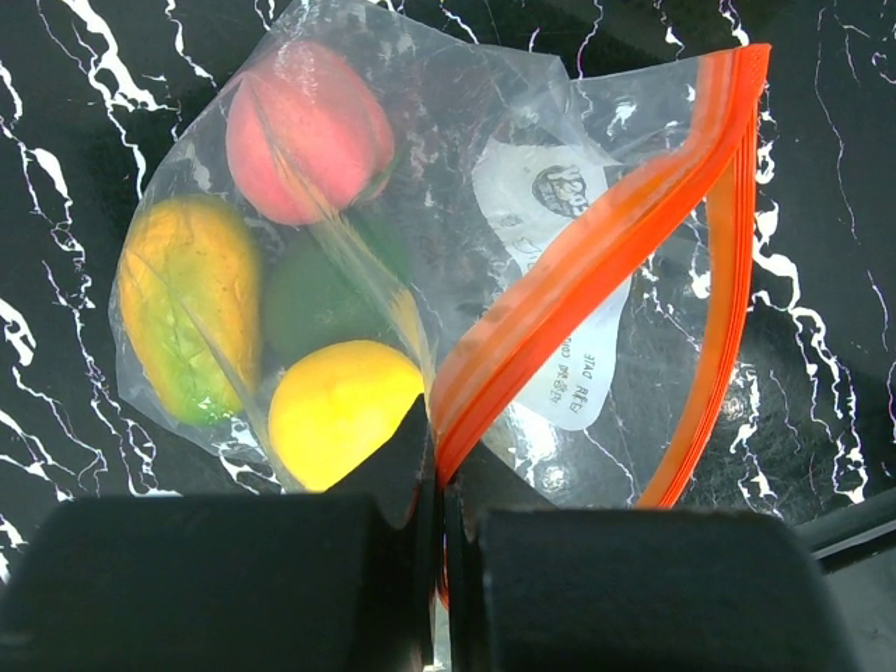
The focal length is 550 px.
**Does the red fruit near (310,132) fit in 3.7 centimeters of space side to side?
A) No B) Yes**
A) No

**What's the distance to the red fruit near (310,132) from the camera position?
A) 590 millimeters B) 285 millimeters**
B) 285 millimeters

